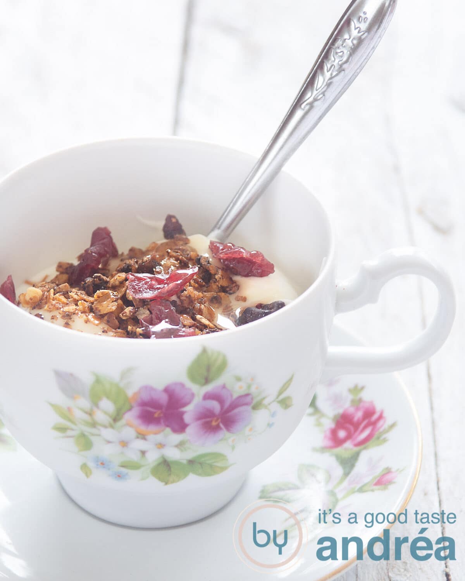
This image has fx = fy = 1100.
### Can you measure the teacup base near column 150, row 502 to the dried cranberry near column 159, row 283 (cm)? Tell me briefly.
Somewhere around 5.6 centimetres.

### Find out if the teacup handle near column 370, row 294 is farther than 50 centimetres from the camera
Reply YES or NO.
NO

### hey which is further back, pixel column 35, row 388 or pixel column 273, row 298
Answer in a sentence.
Pixel column 273, row 298 is more distant.

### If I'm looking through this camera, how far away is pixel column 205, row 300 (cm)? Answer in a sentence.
Pixel column 205, row 300 sits about 29.0 centimetres away.

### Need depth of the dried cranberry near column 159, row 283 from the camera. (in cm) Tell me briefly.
28.7 centimetres from the camera.

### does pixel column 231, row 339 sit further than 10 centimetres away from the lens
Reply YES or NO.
YES

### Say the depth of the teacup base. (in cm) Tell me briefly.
Approximately 27.5 centimetres.

